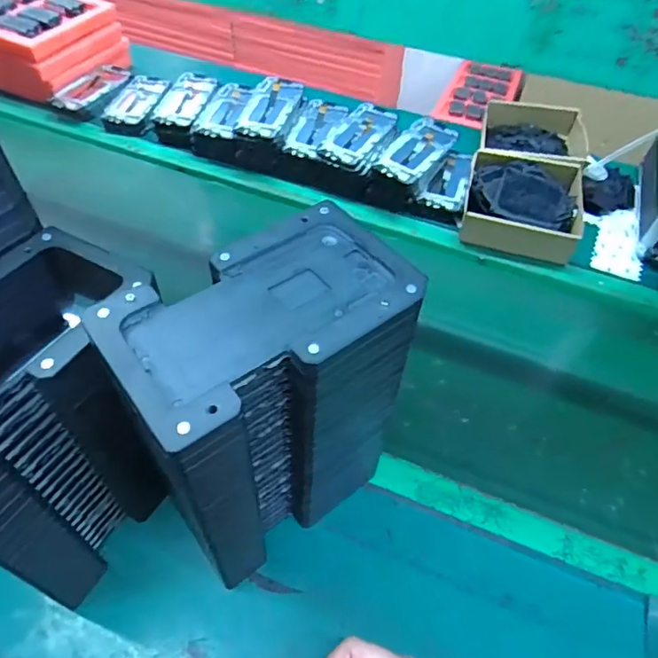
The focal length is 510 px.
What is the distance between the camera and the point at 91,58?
983mm

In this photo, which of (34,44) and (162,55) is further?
(162,55)

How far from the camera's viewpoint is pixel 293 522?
49.0 cm

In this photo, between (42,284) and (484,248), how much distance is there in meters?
0.593

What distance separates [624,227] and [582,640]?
23.85 inches

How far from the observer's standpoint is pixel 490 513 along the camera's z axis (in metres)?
0.506

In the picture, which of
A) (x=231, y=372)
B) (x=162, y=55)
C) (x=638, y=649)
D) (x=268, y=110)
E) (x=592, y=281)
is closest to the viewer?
(x=231, y=372)

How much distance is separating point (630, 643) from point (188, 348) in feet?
1.513

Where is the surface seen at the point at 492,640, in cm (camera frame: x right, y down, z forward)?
(14.6, 27.7, 45.3)

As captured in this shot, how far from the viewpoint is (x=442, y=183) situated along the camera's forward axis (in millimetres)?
833

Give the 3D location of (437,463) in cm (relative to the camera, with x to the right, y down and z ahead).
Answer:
(11.8, 14.6, 55.3)

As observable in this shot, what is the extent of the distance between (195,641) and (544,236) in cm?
64.4

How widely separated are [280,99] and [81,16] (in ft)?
1.519

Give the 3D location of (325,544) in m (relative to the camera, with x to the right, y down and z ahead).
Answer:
(-0.003, 0.207, 0.488)

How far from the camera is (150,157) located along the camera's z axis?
0.862m

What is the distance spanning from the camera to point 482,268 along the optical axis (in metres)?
0.749

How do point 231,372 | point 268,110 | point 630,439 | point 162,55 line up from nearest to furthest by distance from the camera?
point 231,372
point 630,439
point 268,110
point 162,55

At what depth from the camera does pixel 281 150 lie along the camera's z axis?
0.824 meters

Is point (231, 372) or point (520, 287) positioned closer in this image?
point (231, 372)

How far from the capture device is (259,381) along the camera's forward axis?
296 millimetres

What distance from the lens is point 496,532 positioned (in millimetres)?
497

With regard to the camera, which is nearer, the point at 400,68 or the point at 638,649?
the point at 638,649

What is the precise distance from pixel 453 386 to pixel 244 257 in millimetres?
380
